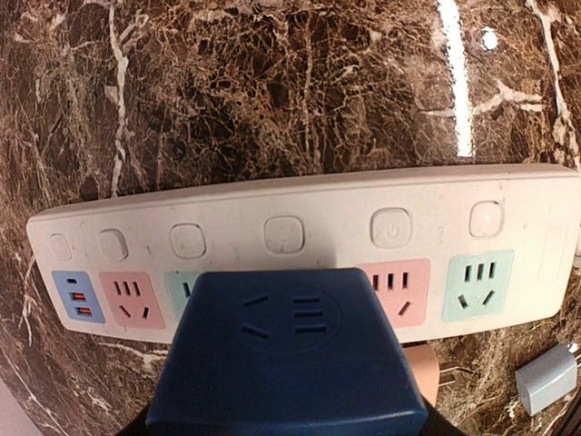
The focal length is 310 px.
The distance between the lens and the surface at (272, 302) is 8.6 cm.
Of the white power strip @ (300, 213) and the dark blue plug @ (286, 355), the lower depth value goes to the dark blue plug.
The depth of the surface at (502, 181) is 10.3 cm.
